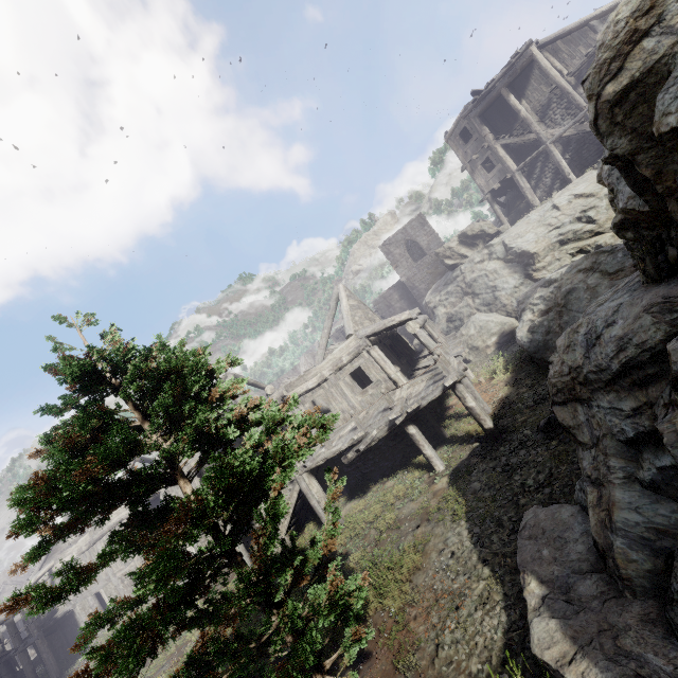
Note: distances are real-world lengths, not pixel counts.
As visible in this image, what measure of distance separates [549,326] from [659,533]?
9793 mm

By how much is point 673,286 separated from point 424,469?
31.9 ft

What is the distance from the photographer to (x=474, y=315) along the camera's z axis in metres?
22.8

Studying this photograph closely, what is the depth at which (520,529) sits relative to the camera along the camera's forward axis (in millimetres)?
6434

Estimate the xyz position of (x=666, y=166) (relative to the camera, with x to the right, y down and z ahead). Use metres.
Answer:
(3.46, -1.82, 3.58)

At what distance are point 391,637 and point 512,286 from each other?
61.0 ft

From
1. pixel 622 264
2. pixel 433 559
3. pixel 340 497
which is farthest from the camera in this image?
pixel 340 497

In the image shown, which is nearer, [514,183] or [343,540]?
[343,540]

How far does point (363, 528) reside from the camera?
1170 cm

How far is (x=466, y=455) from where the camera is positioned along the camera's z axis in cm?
1152

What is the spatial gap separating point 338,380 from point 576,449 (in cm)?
973

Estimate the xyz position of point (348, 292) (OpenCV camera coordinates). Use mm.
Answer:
(506, -2587, 19031)

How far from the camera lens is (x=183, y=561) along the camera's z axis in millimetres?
4902

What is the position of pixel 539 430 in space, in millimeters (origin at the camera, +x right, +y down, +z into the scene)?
(5751, 2625, 9711)

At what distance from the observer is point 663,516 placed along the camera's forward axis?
13.7 ft

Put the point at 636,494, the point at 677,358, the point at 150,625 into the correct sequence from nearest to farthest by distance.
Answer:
the point at 677,358
the point at 150,625
the point at 636,494

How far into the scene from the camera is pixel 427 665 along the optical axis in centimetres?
591

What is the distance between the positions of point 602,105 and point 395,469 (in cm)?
1353

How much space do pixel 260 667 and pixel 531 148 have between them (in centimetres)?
3058

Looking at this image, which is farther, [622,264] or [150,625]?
[622,264]

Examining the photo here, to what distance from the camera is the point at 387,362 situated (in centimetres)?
1427

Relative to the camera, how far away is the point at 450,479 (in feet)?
35.3

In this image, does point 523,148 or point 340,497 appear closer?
point 340,497
